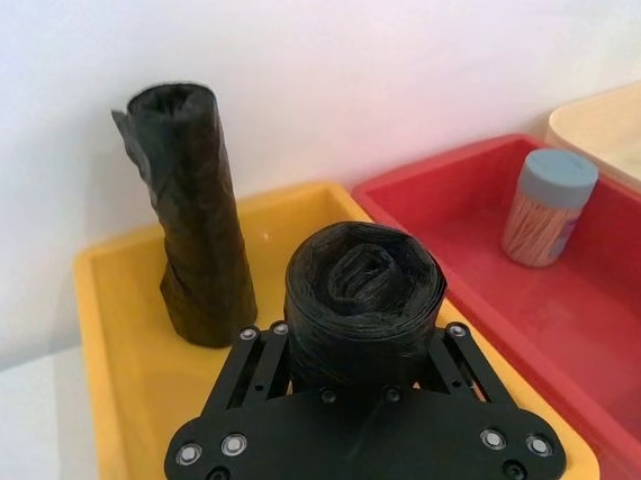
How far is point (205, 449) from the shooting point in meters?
0.108

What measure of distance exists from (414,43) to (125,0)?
0.590 feet

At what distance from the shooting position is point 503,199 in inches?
15.97

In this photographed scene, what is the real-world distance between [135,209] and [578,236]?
0.328 meters

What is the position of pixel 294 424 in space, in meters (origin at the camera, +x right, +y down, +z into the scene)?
(-0.007, 0.047, 0.111)

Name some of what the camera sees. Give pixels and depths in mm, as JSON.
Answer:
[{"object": "garbage bag", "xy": [364, 284], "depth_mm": 128}]

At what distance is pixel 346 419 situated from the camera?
0.365 ft

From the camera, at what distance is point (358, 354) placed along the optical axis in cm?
11.9

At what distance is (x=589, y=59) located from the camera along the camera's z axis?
0.391m

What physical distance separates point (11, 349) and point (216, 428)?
0.843 ft

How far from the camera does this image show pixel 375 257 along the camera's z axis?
0.135m

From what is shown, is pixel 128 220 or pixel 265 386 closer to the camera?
pixel 265 386

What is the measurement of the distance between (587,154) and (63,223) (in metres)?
0.372

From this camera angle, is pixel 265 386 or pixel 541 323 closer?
pixel 265 386

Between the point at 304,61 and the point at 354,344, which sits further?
the point at 304,61

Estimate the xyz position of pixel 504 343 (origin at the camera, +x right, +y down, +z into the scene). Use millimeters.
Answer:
(92, 52, 216)

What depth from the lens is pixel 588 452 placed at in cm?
16.8

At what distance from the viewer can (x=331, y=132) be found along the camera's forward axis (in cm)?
30.8
